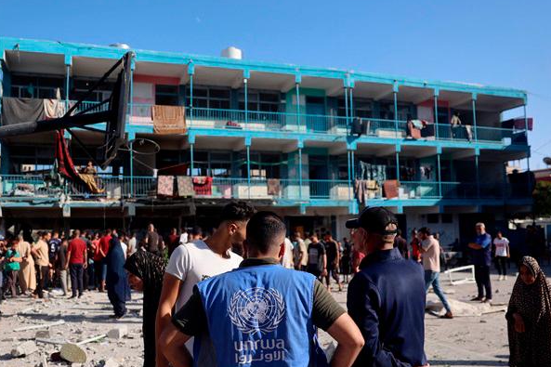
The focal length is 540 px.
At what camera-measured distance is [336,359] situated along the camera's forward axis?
2.21 meters

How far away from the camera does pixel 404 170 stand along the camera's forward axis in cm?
2926

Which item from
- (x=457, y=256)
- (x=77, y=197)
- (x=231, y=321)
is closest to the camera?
(x=231, y=321)

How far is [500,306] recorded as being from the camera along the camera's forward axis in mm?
11064

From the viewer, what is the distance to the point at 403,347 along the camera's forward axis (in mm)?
2668

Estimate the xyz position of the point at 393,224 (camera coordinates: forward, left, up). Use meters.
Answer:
(2.79, -0.61, -0.21)

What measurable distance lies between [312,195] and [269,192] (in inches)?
131

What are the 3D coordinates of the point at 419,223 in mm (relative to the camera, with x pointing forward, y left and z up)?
(28717, -7644, -2123)

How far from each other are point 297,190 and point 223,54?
7.32 m

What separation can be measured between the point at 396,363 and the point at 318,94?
2543 centimetres

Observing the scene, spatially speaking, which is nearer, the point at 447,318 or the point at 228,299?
the point at 228,299

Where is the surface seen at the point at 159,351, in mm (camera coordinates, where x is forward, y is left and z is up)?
(2509, 542, -785)

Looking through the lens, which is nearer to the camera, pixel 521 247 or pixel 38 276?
pixel 38 276

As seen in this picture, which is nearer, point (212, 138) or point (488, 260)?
point (488, 260)

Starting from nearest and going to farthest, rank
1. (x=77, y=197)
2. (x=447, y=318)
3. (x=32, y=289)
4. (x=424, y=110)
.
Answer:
(x=447, y=318) → (x=32, y=289) → (x=77, y=197) → (x=424, y=110)

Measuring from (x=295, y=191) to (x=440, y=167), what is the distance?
33.8 ft

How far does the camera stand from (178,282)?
112 inches

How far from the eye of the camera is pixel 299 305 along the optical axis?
209cm

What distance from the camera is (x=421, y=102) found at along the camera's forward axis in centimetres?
2988

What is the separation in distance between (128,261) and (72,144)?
20.7m

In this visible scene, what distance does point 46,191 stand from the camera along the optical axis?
20.6m

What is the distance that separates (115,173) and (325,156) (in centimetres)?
1030

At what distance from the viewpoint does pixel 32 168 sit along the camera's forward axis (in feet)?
74.2
